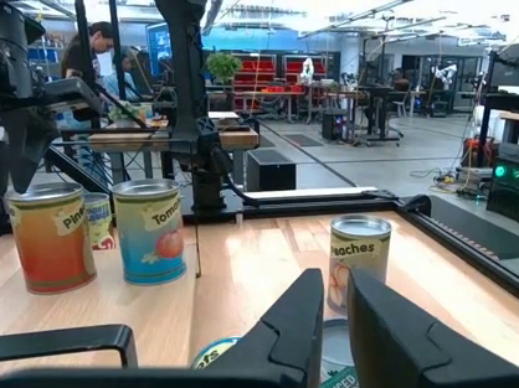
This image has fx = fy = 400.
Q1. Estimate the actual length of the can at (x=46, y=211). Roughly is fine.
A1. It comes to about 11 cm.

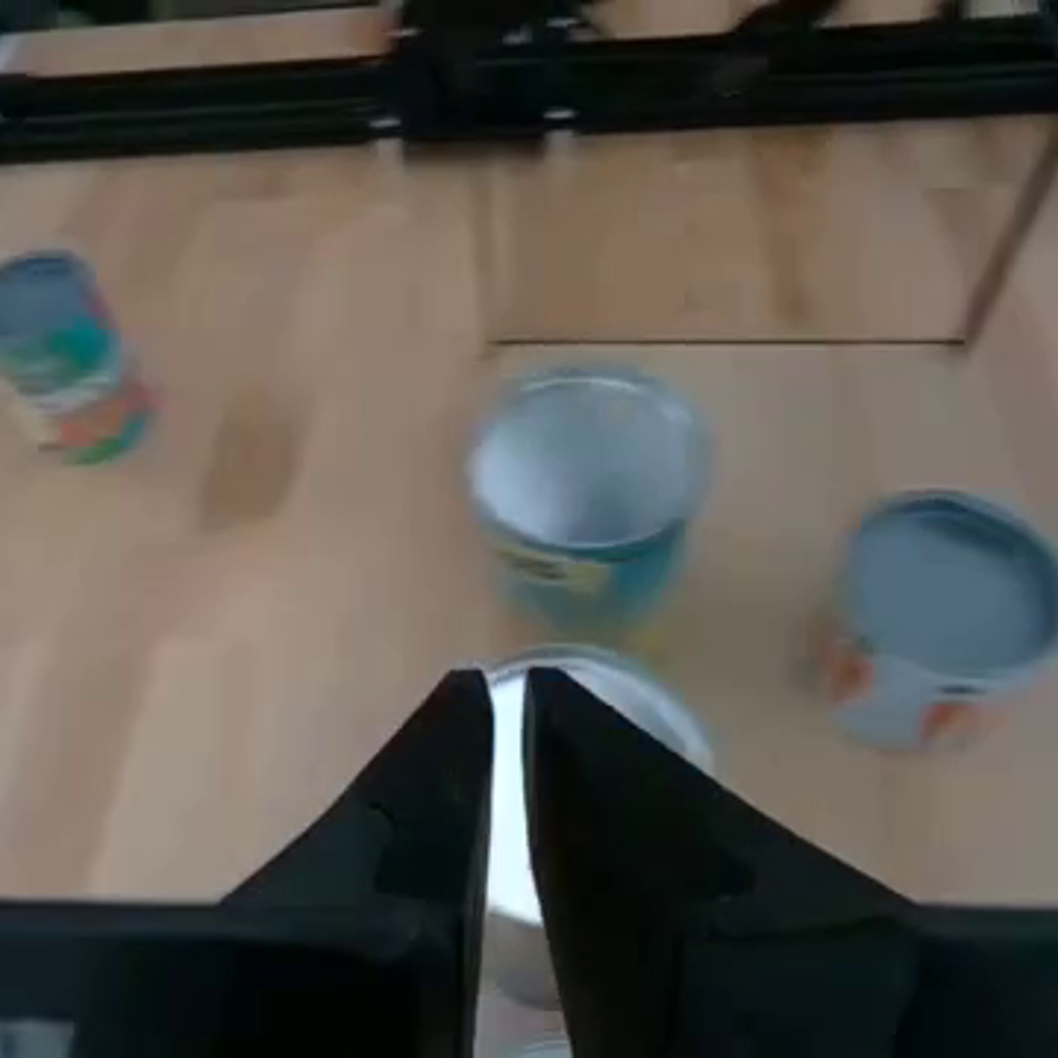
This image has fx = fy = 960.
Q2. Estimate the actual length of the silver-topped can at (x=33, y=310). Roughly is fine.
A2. It comes to about 10 cm.

